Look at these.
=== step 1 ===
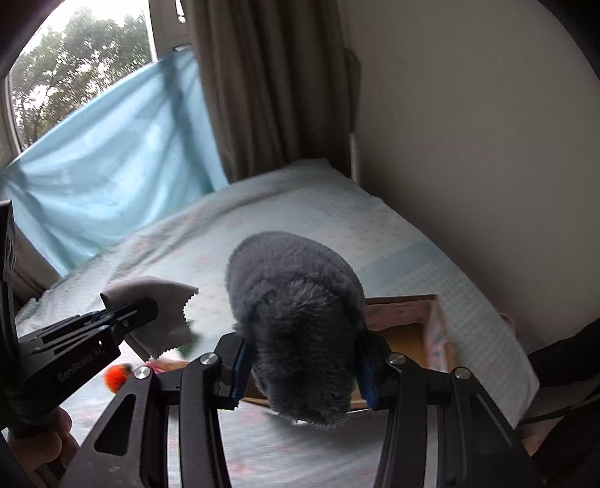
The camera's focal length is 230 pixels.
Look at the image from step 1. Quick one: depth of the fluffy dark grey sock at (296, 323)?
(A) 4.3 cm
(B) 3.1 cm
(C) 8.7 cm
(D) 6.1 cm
C
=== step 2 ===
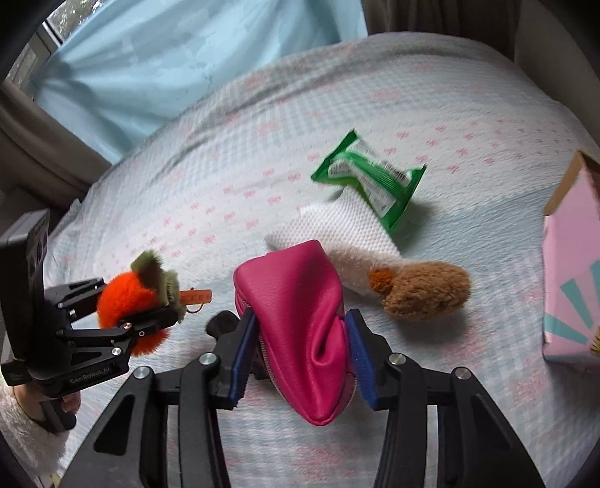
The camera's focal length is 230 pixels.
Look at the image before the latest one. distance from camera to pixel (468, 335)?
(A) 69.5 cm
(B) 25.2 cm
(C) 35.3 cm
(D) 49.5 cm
C
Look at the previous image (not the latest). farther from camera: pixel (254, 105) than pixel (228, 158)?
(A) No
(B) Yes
A
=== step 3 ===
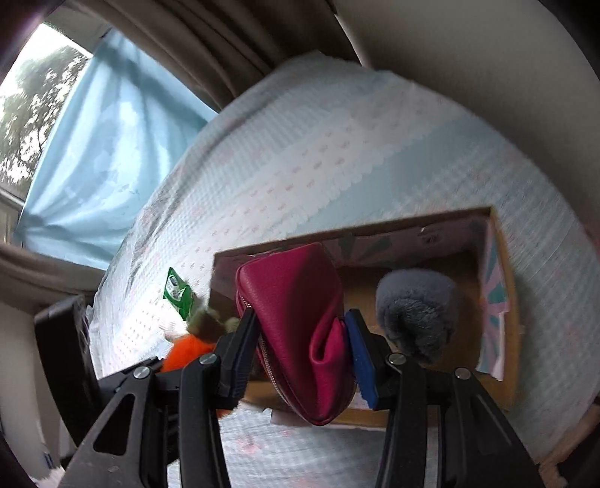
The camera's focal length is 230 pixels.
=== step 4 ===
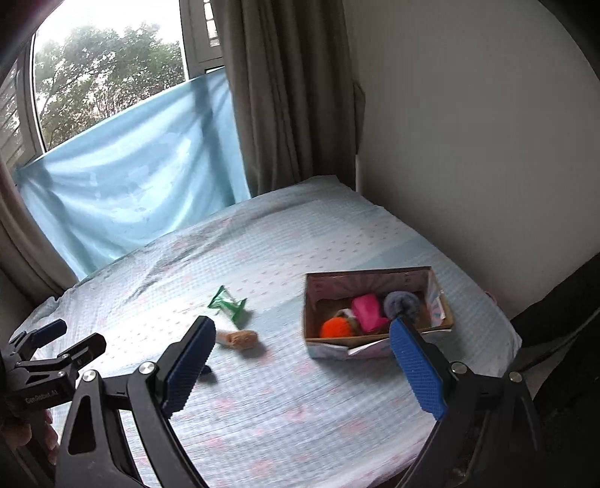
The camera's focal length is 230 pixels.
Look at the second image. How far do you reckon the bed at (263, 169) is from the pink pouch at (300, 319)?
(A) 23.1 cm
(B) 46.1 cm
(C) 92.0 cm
A
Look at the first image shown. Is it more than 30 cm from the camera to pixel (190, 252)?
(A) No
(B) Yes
B
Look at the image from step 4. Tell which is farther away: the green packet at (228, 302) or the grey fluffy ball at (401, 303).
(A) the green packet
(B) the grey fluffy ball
A
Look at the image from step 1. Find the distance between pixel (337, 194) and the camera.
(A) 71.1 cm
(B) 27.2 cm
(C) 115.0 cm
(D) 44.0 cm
A
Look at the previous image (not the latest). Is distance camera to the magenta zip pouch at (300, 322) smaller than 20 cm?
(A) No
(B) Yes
B
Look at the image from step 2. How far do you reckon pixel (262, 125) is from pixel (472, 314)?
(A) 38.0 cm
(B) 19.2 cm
A
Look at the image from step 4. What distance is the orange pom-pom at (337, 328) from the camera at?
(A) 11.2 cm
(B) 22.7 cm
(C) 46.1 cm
C
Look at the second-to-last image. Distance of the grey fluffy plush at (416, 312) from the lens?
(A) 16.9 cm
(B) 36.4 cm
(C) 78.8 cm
A
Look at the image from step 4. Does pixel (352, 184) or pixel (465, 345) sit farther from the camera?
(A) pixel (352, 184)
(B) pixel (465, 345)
A
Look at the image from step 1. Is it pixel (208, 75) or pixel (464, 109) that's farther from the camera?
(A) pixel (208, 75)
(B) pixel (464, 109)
A
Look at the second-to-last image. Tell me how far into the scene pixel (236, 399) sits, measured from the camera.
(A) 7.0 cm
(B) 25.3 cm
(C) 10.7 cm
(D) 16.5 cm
A
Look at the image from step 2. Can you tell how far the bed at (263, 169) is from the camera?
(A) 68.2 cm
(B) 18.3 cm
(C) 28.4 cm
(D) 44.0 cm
C
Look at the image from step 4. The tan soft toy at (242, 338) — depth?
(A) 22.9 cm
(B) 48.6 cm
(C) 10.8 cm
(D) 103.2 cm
B
